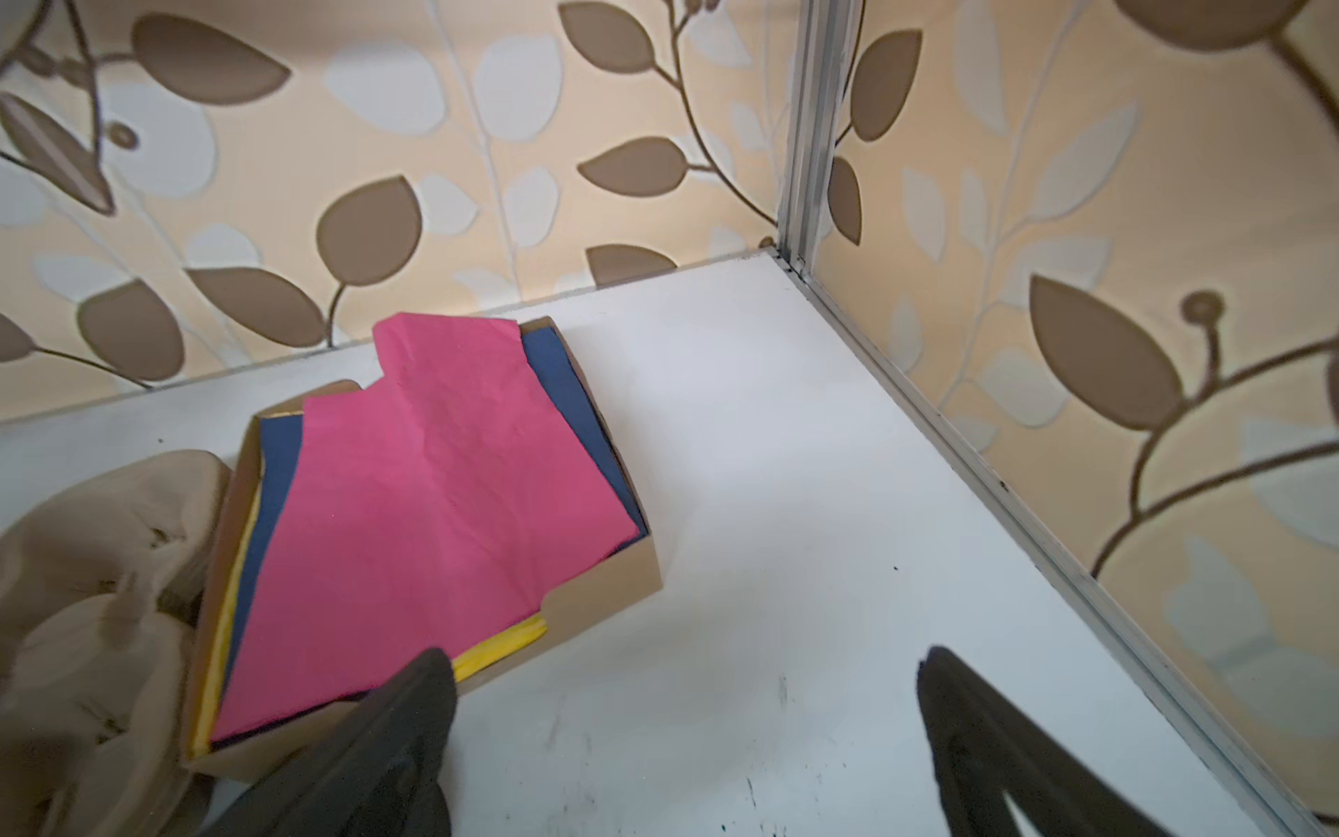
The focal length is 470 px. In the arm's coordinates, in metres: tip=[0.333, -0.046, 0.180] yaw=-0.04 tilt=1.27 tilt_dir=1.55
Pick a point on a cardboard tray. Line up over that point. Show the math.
Cardboard tray: at (621, 579)
Going straight down, the gripper lands at: (706, 820)
Offset right in the picture ~ -0.042 m
Offset up in the picture ~ 0.089 m
Picture right, in the arm's axes = (cos(yaw), sin(yaw)) = (cos(-0.04), sin(-0.04)) = (0.999, -0.040)
Picture up, in the arm's axes = (-sin(yaw), cos(yaw)) = (0.040, 0.999)
Move = offset right * picture right + offset up * picture up = -0.042 * (0.999, -0.040) + 0.089 * (0.040, 0.999) = (-0.038, 0.091) m
Goal = tip + move = (0.333, -0.046) + (-0.038, 0.091) = (0.295, 0.045) m
Distance to move = sqrt((-0.038)**2 + 0.091**2) = 0.099 m
Lined up before moving (within 0.02 m)? 0.099 >= 0.02, so no
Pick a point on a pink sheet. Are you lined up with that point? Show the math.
Pink sheet: at (453, 503)
Going straight down, the gripper lands at: (706, 820)
Offset right in the picture ~ -0.129 m
Offset up in the picture ~ 0.114 m
Picture right, in the arm's axes = (cos(yaw), sin(yaw)) = (cos(-0.04), sin(-0.04)) = (0.999, -0.040)
Picture up, in the arm's axes = (-sin(yaw), cos(yaw)) = (0.040, 0.999)
Move = offset right * picture right + offset up * picture up = -0.129 * (0.999, -0.040) + 0.114 * (0.040, 0.999) = (-0.124, 0.119) m
Goal = tip + move = (0.333, -0.046) + (-0.124, 0.119) = (0.209, 0.073) m
Distance to move = sqrt((-0.124)**2 + 0.119**2) = 0.172 m
Lined up (within 0.02 m)? 0.172 >= 0.02, so no
